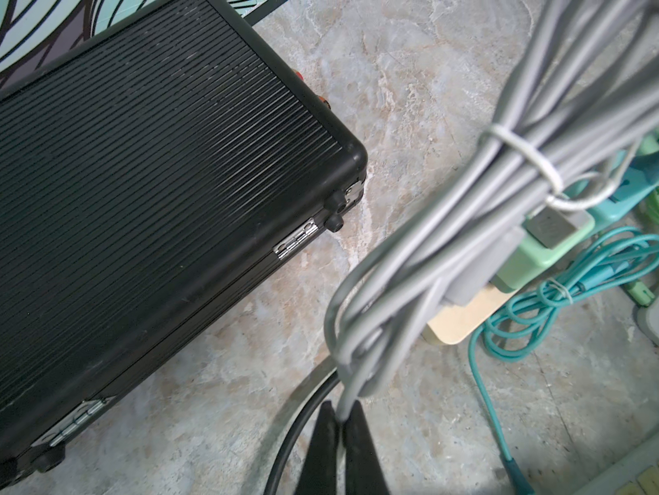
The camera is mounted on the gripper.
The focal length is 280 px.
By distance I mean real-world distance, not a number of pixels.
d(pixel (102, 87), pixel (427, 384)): 299 millimetres
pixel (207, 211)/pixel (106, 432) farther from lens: pixel (106, 432)
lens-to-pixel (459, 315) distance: 176 millimetres
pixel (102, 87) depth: 201 millimetres
